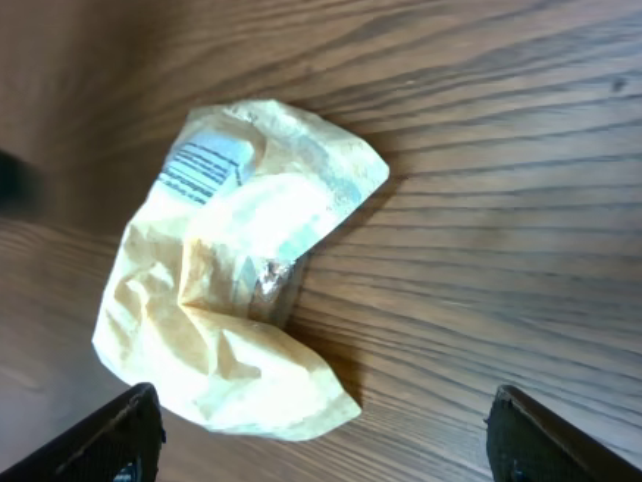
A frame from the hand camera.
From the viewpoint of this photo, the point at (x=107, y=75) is 0.318 metres away.
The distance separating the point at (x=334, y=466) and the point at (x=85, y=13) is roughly 0.329 metres.
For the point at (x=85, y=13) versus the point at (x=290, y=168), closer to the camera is the point at (x=290, y=168).
